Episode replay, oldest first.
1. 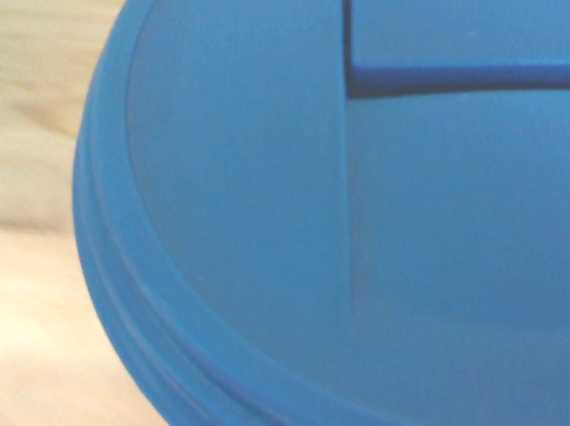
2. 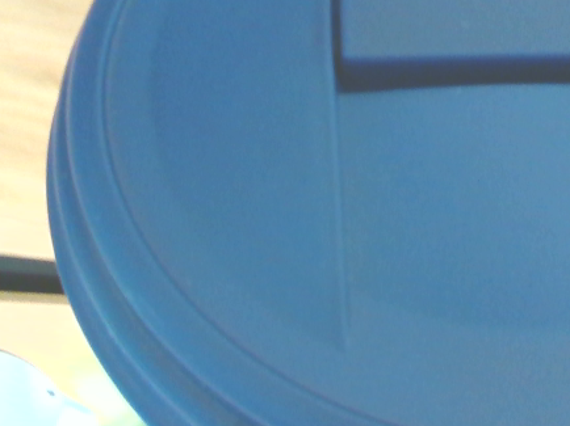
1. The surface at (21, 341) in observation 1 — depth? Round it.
0.35 metres.
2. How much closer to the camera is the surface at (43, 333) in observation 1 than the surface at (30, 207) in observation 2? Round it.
0.06 metres.
